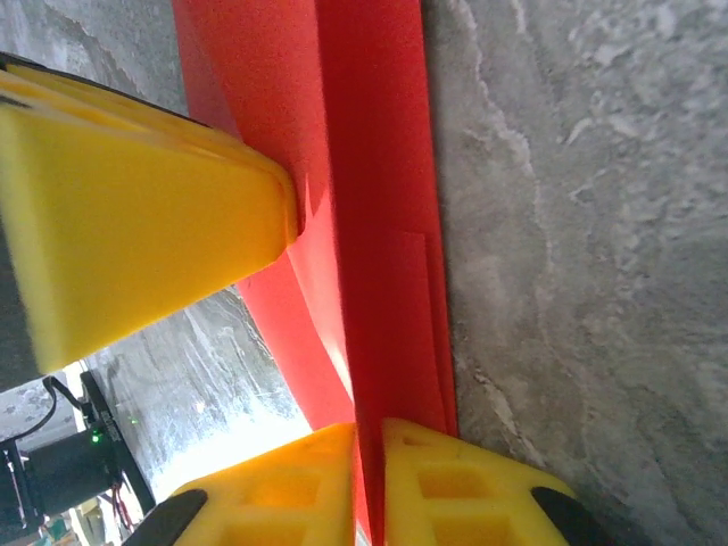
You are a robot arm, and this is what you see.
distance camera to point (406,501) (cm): 6.1
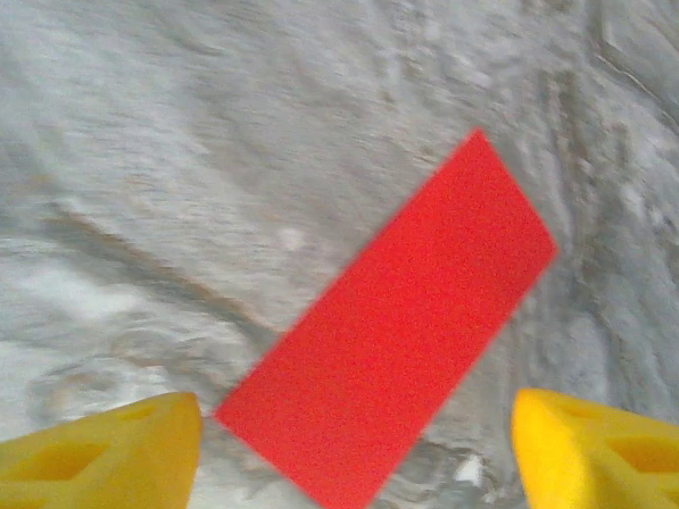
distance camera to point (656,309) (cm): 34.2
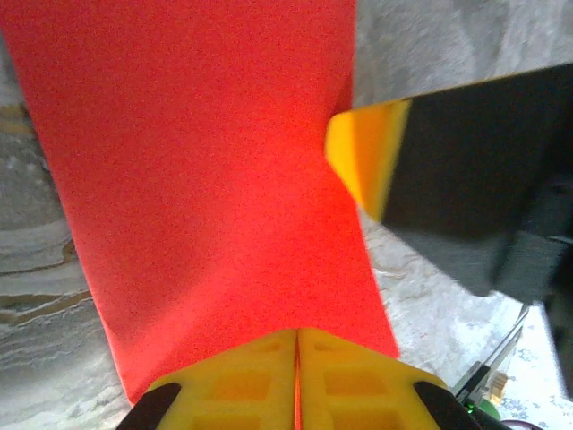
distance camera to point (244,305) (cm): 12.0
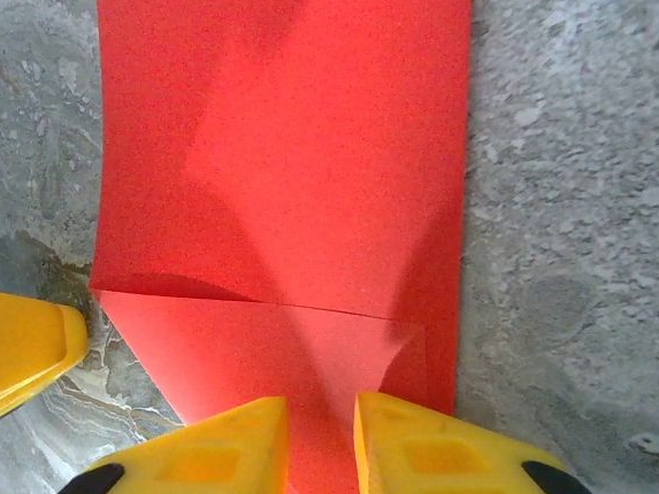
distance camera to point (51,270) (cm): 14.2
